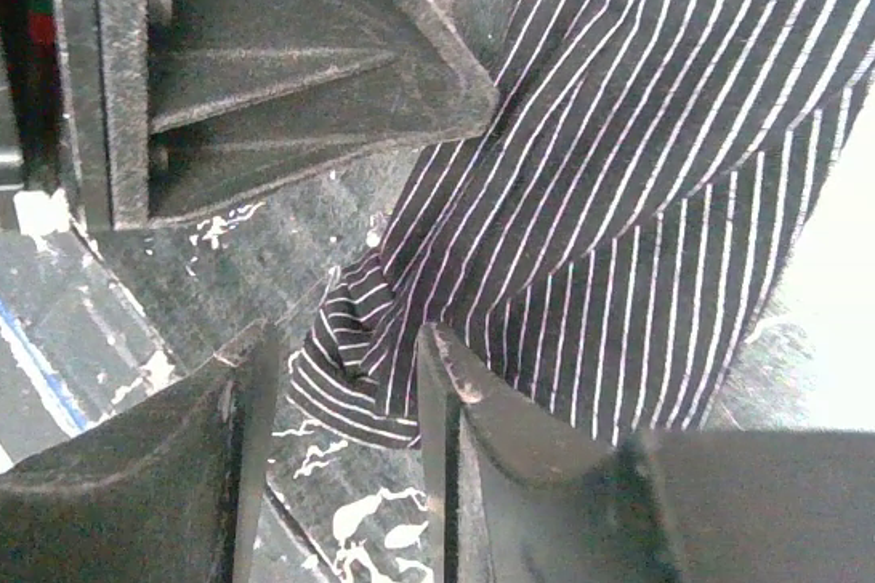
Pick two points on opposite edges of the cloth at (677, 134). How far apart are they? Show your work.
True span ≈ 8.2 cm
Endpoints: (511, 17), (803, 223)
Span in the image = sqrt((803 - 511)^2 + (223 - 17)^2) = 357 px
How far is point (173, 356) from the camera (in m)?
0.266
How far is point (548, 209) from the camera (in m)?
0.165
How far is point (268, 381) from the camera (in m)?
0.143
